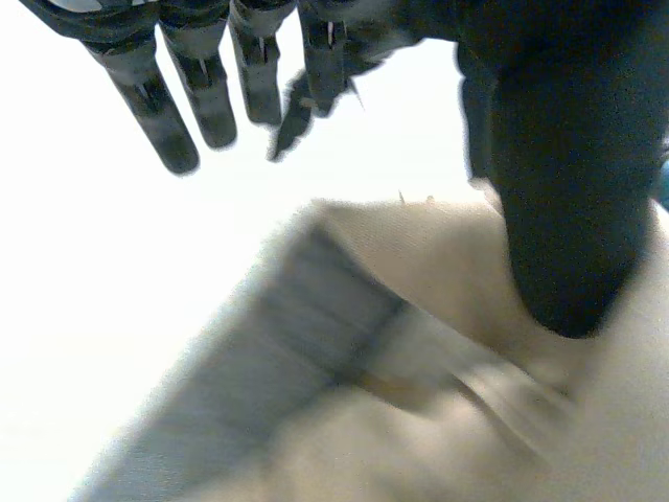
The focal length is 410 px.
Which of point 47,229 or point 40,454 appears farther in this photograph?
point 47,229

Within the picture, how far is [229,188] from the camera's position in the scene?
676mm

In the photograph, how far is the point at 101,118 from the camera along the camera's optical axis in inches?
27.19

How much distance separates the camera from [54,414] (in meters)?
0.554

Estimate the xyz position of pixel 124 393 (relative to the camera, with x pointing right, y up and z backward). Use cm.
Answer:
(-33.0, -21.8, -63.8)

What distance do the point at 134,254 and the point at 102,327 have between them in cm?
12.0

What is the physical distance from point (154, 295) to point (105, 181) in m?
0.209

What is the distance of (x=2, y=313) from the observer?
21.58 inches

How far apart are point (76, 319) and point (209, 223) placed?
0.249 meters

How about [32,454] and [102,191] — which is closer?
[32,454]

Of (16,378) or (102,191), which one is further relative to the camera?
(102,191)

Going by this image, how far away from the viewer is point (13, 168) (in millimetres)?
634

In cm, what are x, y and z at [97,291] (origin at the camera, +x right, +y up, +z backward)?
(-36.8, -5.7, -63.0)

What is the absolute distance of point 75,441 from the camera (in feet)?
1.843

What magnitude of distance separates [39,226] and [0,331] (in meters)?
0.172

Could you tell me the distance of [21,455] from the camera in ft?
1.664

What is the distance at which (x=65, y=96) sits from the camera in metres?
0.692

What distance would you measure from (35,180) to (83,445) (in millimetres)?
413

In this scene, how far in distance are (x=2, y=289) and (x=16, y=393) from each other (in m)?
0.144

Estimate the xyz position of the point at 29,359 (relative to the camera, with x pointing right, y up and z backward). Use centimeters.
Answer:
(-41.7, -14.3, -55.4)

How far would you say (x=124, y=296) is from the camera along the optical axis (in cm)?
63.0
